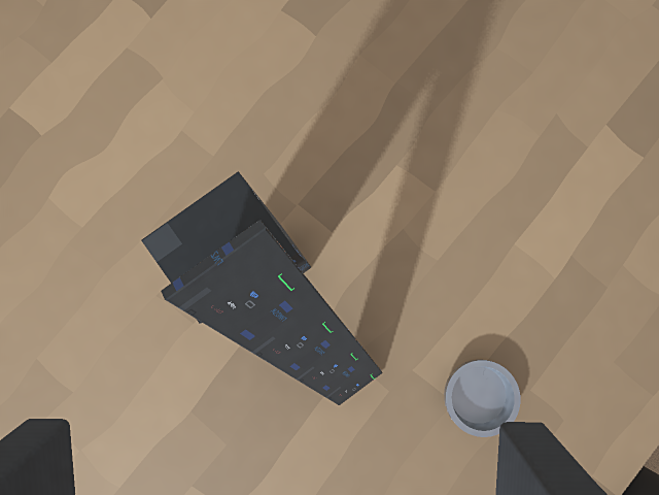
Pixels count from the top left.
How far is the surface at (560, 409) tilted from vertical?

90°.

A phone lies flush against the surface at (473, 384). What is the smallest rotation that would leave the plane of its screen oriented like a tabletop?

0°.

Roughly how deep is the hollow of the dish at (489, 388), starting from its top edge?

0.4 inches.

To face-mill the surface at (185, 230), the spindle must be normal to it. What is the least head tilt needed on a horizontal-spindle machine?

90°.

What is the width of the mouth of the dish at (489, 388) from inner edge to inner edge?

1.8 inches.

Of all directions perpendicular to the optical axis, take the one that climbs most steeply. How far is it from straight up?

85°.

